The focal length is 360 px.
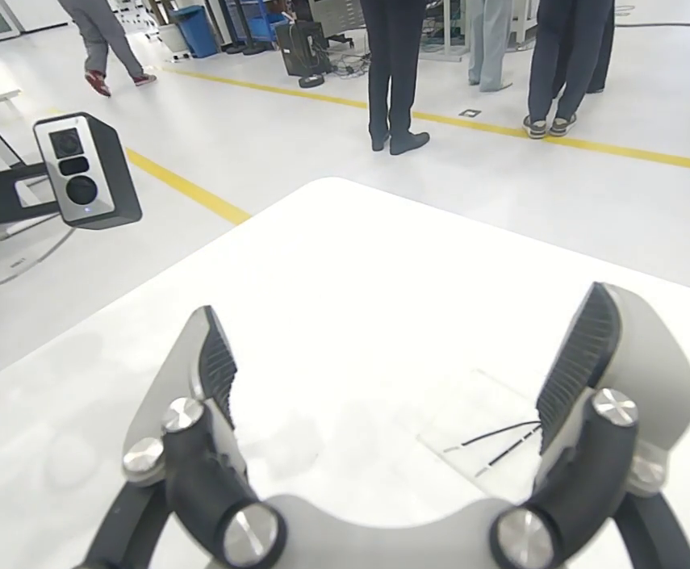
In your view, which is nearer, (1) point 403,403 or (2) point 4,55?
(1) point 403,403

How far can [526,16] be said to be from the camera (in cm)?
292.2

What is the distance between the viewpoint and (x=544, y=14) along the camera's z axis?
63.93 inches

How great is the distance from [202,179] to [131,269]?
2.781 feet

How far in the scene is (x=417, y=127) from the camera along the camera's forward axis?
2.415m

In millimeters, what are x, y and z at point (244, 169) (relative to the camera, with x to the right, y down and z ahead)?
(-629, -756, 2451)

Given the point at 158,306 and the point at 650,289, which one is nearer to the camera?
the point at 650,289

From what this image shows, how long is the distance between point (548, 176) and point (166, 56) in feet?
17.875

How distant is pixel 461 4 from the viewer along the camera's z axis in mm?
3129

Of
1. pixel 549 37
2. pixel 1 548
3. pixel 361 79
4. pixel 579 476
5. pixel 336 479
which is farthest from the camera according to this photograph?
pixel 361 79

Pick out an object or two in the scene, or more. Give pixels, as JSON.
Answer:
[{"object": "spare ties", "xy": [495, 432]}]

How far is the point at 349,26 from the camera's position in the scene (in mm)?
3766

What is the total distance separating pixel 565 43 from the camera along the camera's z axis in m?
1.682

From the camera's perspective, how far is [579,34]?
1.590m

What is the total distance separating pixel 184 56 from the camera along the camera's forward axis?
5109 millimetres

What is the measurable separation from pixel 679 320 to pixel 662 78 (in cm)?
295.7

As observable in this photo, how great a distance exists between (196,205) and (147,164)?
0.898 m

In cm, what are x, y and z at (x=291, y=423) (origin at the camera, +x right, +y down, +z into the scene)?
(-4.7, 13.2, 35.0)
